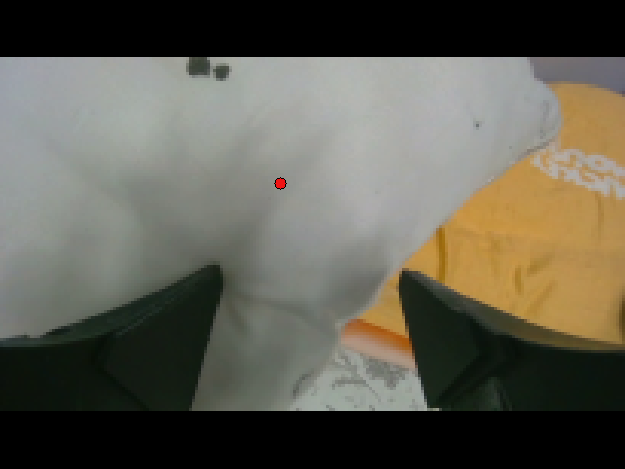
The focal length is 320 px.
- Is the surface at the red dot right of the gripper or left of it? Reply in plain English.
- The surface at the red dot? left.
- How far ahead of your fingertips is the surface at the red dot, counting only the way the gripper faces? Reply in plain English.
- Around 2 centimeters forward.
